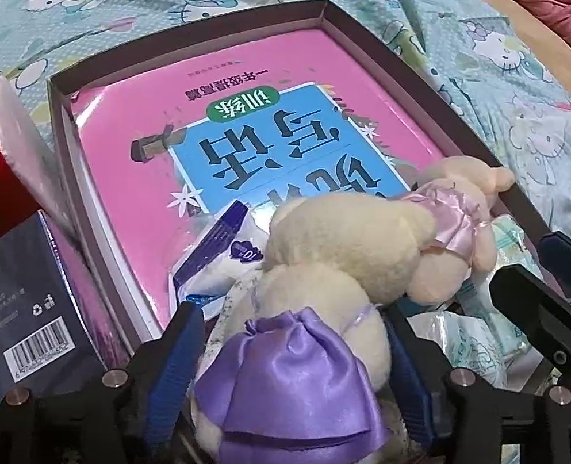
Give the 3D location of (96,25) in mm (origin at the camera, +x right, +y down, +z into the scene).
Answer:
(-173, -184, 246)

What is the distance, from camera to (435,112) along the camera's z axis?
0.713 feet

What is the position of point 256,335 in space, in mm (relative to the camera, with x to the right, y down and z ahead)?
(-8, 27, 91)

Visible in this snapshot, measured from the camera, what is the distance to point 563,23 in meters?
0.383

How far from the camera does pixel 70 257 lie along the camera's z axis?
111 mm

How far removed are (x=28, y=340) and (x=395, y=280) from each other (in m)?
0.122

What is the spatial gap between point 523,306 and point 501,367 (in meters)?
0.051

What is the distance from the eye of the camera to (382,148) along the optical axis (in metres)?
0.218

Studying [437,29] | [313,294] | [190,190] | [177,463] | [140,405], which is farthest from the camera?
[437,29]

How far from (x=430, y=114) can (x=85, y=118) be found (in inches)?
9.03

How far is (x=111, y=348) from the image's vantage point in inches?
4.09

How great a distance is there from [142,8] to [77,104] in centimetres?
14.9

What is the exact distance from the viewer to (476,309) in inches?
6.18

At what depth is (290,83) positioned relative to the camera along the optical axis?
22.9cm

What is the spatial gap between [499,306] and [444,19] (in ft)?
1.040

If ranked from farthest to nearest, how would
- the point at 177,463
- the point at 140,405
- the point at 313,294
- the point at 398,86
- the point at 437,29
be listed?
the point at 437,29 > the point at 398,86 > the point at 177,463 > the point at 313,294 > the point at 140,405

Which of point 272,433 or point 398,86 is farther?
point 398,86

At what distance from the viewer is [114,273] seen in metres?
0.153

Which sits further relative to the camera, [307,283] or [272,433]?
[307,283]

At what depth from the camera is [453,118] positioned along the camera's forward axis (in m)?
0.208

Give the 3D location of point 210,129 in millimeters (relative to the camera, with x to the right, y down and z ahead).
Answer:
(-45, -61, 203)

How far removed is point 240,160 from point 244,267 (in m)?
0.073

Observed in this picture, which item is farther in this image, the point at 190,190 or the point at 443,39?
the point at 443,39
